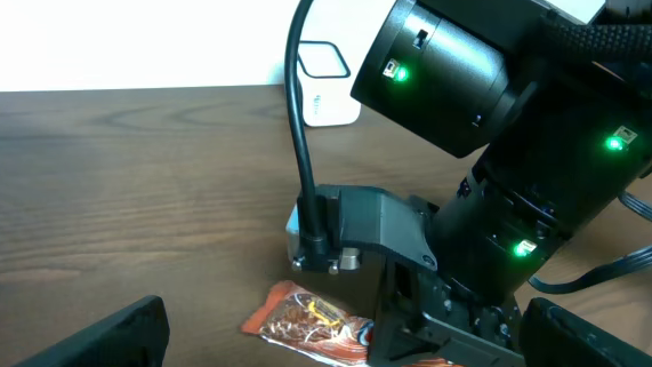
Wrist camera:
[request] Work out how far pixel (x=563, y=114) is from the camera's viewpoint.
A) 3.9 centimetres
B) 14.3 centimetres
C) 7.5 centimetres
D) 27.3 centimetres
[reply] B
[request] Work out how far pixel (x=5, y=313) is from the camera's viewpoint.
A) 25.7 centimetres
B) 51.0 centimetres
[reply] A
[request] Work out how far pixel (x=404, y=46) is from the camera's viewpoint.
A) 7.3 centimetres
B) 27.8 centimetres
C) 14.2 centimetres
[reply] C
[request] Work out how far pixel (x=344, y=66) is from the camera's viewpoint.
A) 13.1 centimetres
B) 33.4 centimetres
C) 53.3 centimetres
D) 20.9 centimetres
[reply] C
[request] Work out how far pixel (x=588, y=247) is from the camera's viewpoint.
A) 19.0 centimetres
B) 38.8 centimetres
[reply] B
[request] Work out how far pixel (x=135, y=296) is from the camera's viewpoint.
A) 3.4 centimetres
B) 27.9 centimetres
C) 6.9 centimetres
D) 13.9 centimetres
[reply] B
